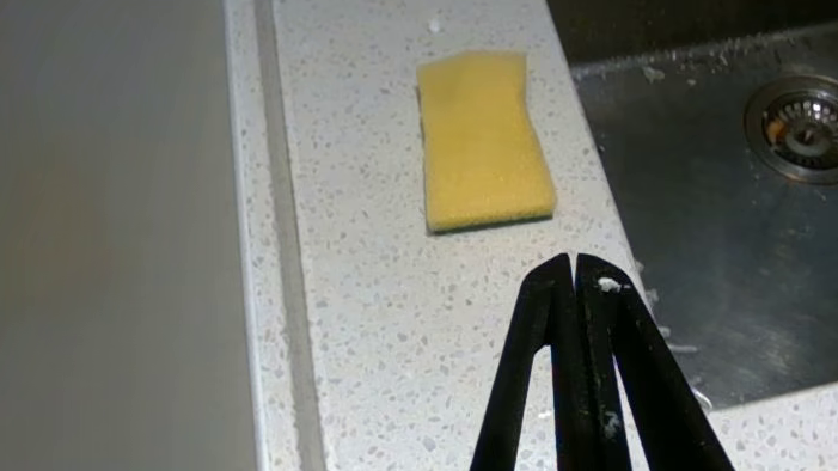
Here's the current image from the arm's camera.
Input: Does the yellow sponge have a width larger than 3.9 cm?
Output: Yes.
